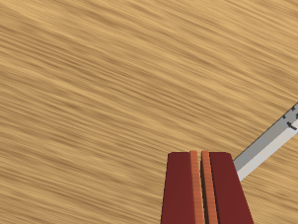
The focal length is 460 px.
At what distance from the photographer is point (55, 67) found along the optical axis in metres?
0.168

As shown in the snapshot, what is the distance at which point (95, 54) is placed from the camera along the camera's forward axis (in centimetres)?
16.3

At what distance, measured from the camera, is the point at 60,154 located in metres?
0.197

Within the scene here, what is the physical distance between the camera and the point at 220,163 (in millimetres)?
121

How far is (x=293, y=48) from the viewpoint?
156 millimetres

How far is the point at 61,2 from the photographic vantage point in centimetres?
15.1

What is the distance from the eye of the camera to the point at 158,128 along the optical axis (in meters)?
0.184

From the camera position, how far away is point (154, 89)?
17.2cm

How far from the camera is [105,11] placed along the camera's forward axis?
0.152 m
